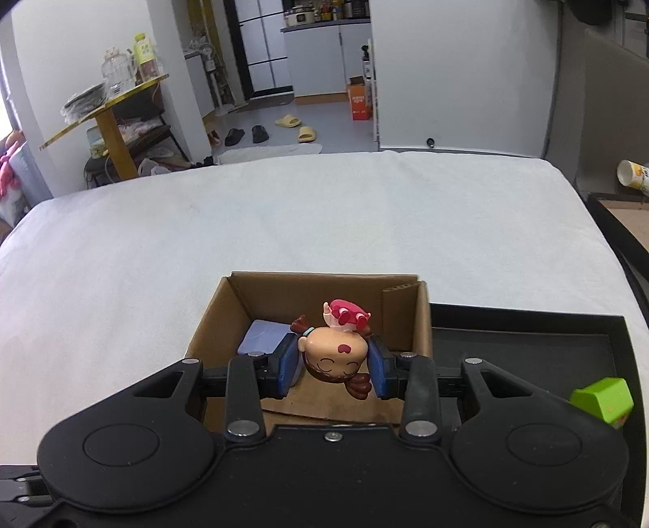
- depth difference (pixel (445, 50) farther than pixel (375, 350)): 91.0 centimetres
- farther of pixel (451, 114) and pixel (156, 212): pixel (451, 114)
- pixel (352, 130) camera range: 177.9 centimetres
